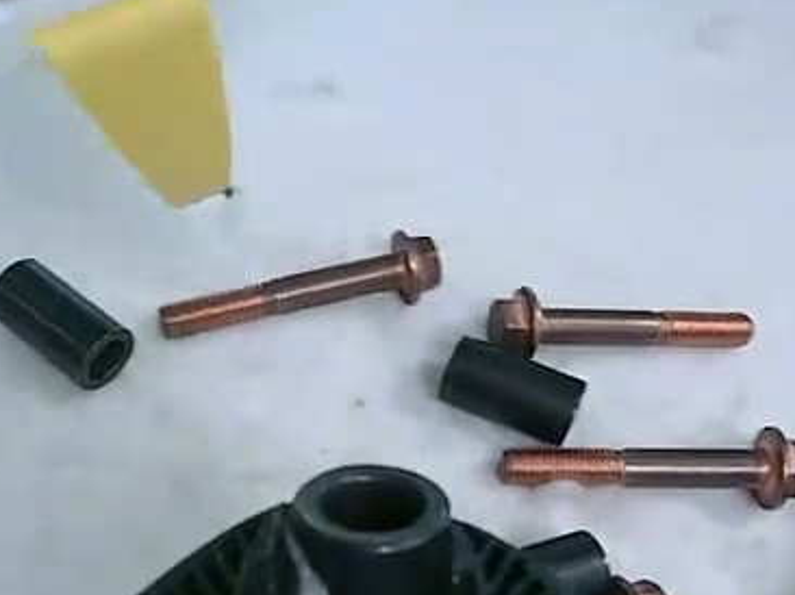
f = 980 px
What's the distance to the spare sleeve @ (59, 322) from the camera position?
a) 9.0 in
b) 16.1 in
Answer:
a) 9.0 in
How far off is the loose sleeve @ (513, 389) from whoever took this picture?
a) 17.4 in
b) 9.2 in
c) 62.5 in
d) 33.0 in
Answer:
b) 9.2 in
Looking at the loose sleeve @ (513, 389), how wide is it?
a) 0.6 in
b) 1.4 in
Answer:
a) 0.6 in
What is the longest measurement of the loose sleeve @ (513, 389)?
a) 1.3 in
b) 0.9 in
c) 0.6 in
Answer:
a) 1.3 in
For a two-finger grasp, how wide is the spare sleeve @ (59, 322)?
a) 1.1 in
b) 0.7 in
Answer:
b) 0.7 in
How far is the spare sleeve @ (59, 322) located from the loose sleeve @ (513, 389)?
a) 4.2 in
b) 8.0 in
Answer:
a) 4.2 in
What's the overall length of the spare sleeve @ (59, 322)?
a) 1.4 in
b) 0.9 in
Answer:
a) 1.4 in
